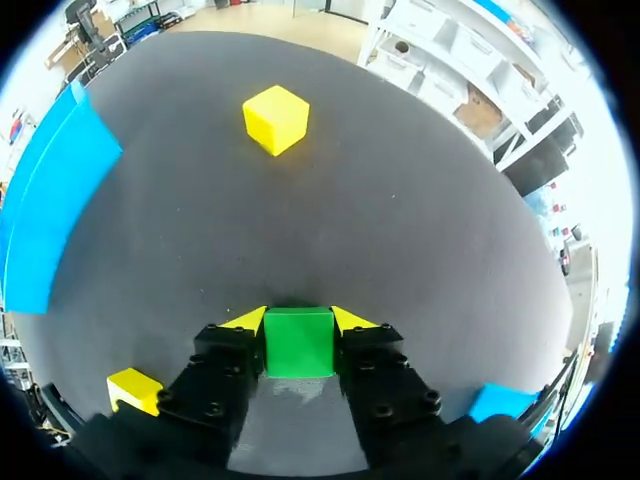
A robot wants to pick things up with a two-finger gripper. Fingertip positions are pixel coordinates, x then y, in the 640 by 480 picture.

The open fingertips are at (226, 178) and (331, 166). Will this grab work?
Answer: No

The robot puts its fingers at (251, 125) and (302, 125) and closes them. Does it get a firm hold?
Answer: No

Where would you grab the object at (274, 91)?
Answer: [[230, 129], [323, 123]]

